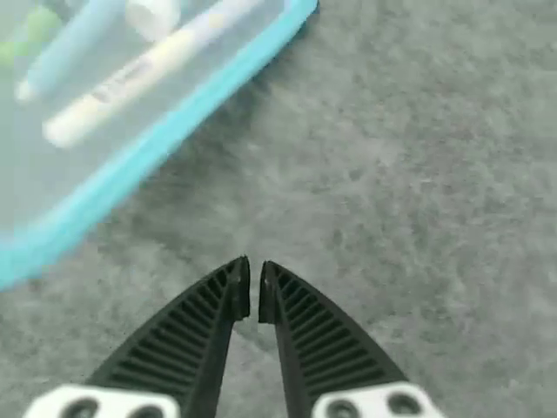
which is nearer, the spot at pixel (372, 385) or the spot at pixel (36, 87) spot at pixel (372, 385)
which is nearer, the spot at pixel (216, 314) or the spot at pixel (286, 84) spot at pixel (216, 314)
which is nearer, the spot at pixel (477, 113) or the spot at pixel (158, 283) spot at pixel (158, 283)
